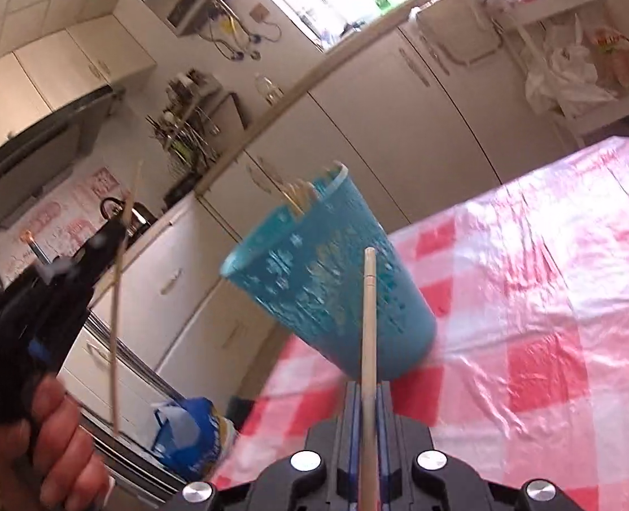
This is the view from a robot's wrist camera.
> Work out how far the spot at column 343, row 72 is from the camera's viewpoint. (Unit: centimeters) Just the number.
100.4
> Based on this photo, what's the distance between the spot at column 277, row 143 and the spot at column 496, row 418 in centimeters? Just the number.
122.8
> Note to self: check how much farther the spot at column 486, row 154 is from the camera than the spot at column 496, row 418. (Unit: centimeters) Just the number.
79.8
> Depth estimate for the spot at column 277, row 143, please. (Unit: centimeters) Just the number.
125.8
